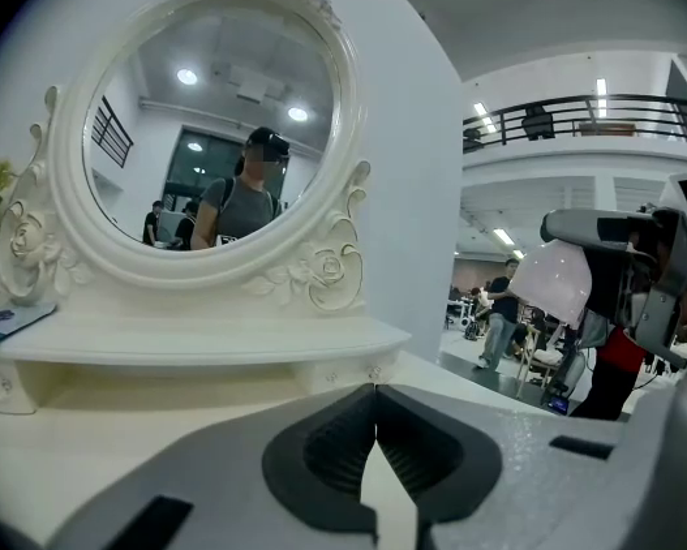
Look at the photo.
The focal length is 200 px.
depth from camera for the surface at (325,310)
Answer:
Its depth is about 36.1cm.
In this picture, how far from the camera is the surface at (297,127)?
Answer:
32.5cm from the camera.
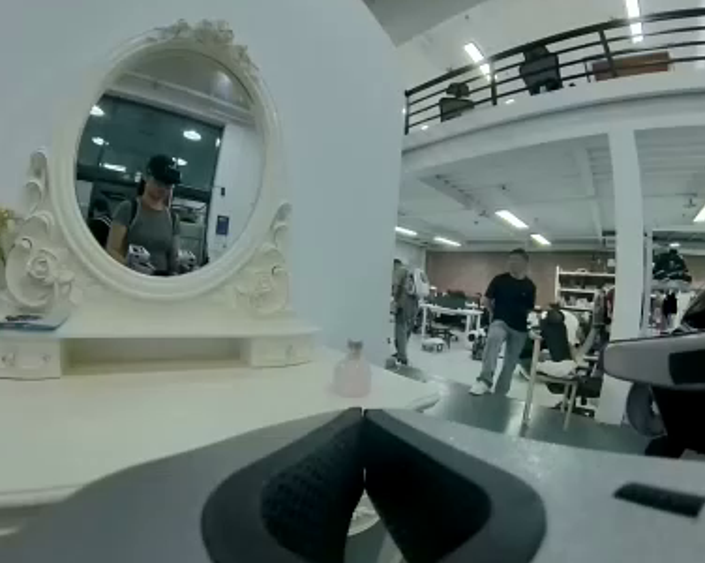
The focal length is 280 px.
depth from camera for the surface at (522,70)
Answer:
Its depth is about 248.4cm.
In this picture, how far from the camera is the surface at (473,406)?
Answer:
220.9cm from the camera.
